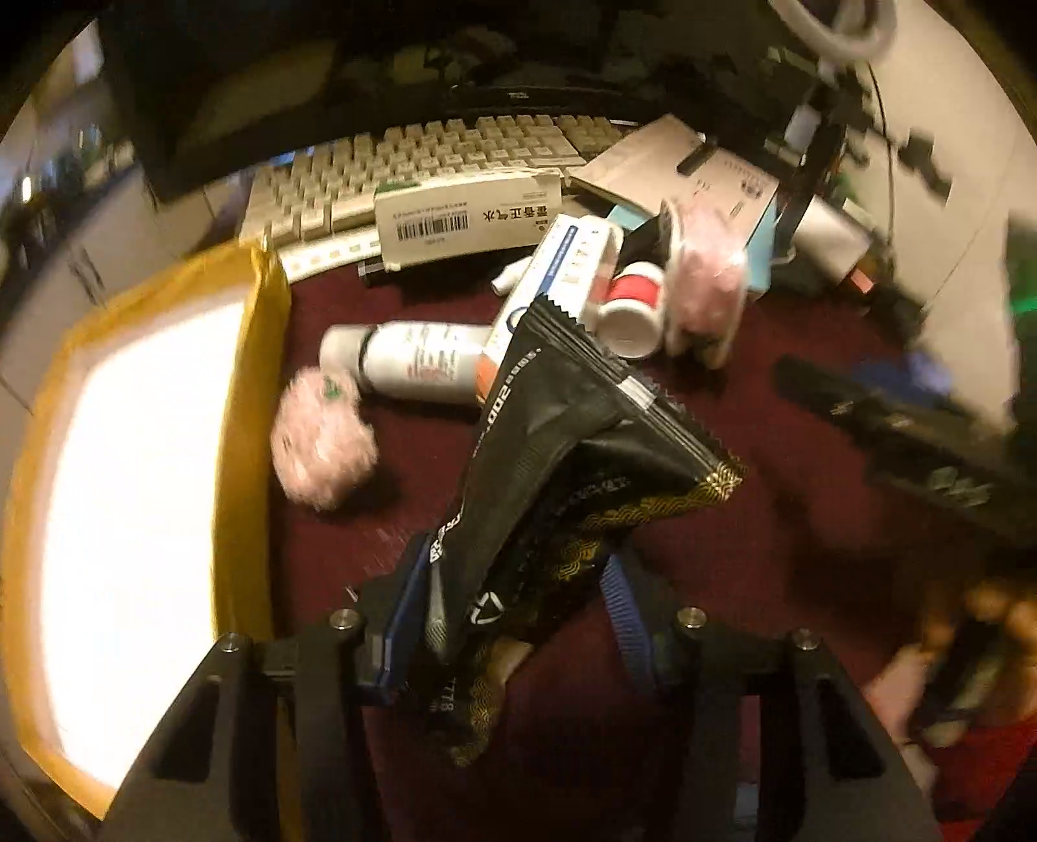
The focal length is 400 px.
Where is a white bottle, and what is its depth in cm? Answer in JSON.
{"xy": [415, 360], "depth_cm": 15.8}
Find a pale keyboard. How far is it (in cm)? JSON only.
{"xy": [422, 162], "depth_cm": 25.4}
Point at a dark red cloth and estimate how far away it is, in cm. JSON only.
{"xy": [746, 583], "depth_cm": 14.9}
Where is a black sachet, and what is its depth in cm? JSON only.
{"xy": [571, 467], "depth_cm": 8.6}
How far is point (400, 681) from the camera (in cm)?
7.0
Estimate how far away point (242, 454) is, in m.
0.137
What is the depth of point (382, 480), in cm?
16.2
